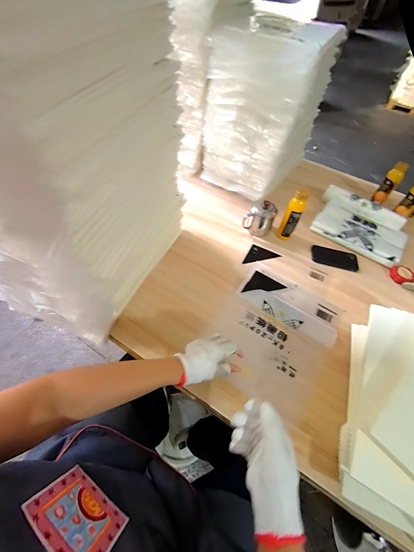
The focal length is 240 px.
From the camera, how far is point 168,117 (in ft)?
1.521

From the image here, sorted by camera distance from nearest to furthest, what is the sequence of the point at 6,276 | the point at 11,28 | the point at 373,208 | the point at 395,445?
the point at 11,28 → the point at 6,276 → the point at 395,445 → the point at 373,208

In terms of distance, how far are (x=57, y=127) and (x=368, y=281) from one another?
82.3 cm

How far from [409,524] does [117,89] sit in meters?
0.770

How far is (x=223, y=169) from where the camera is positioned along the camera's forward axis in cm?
90.1

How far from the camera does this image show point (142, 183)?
477 millimetres

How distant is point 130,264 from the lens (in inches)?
21.80

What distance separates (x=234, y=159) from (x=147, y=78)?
51.4cm

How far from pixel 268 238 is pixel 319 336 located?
0.363m

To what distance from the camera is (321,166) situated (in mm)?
1084

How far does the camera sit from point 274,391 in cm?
53.8

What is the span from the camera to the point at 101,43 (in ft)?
0.904

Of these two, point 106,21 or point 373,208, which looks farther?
point 373,208

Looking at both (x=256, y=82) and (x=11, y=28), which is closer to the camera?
(x=11, y=28)

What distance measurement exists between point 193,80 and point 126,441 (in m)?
0.954

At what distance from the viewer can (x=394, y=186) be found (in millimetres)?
882

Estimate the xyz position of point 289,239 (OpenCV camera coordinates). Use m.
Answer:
(0.278, -0.122, 0.817)

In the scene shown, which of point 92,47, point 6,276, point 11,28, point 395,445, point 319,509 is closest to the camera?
point 11,28

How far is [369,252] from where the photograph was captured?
0.778 m

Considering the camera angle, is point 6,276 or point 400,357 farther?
point 400,357

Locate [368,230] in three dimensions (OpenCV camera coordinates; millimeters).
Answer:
(549, -154, 824)

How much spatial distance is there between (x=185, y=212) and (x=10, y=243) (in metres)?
0.595

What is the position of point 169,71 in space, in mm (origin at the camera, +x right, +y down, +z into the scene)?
(-66, -364, 432)
